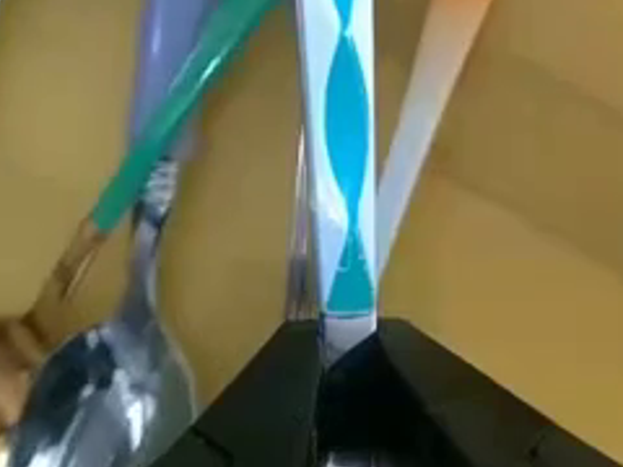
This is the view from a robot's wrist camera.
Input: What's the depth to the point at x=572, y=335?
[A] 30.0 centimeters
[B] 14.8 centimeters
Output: B
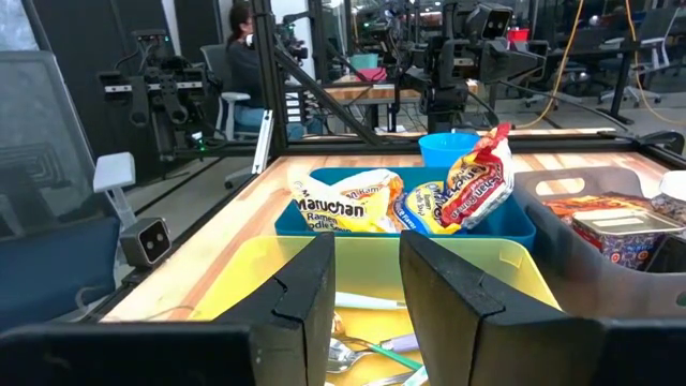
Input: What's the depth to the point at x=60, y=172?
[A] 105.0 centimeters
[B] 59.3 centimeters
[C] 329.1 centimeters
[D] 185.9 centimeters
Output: D
